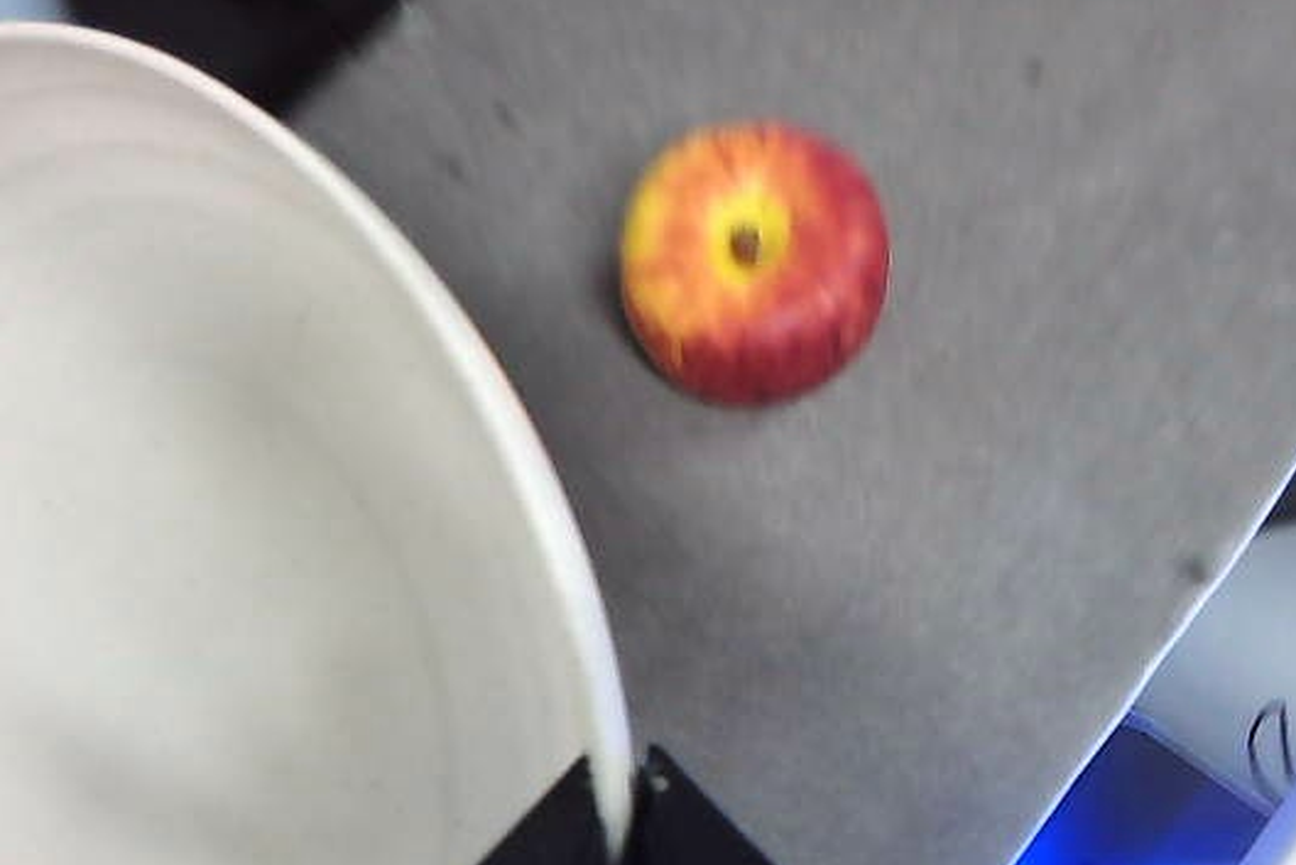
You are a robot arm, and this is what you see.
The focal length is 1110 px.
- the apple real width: 0.08 m
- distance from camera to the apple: 0.31 m
